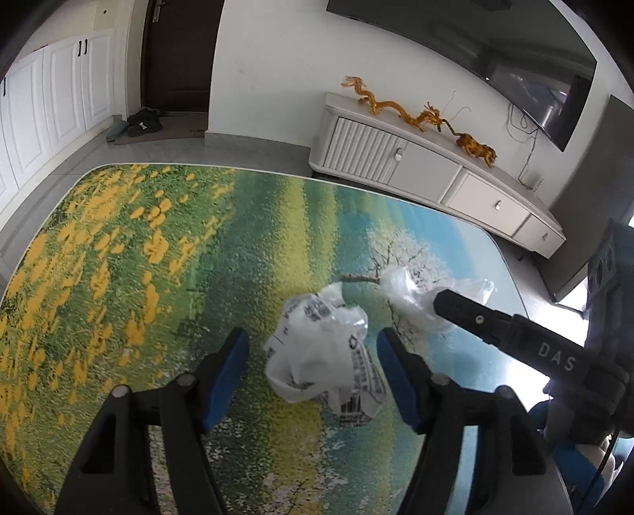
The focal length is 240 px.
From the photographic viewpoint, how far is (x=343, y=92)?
0.903m

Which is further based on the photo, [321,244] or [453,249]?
[453,249]

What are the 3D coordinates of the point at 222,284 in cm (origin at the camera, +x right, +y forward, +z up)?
(-6.2, 15.6, -1.2)

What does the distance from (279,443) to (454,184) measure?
45.66 inches

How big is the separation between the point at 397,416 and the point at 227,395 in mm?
107

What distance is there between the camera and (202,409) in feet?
0.201

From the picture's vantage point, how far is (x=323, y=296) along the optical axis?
6.24 inches

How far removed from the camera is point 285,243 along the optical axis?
193mm

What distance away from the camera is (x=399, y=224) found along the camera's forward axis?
24.3 cm

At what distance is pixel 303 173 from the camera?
114.1 centimetres

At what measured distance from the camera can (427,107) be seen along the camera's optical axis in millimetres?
840

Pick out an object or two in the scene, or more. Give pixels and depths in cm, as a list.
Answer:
- printed bag (321, 357): 8.0 cm
- rug (182, 125): 128.5 cm

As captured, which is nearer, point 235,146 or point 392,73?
point 392,73

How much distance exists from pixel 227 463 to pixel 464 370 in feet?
0.582

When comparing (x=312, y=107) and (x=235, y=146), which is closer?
(x=312, y=107)

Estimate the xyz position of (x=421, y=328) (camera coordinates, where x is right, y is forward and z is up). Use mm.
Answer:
(81, 166, -46)

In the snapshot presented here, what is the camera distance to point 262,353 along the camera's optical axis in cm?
13.5

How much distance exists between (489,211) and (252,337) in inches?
52.81
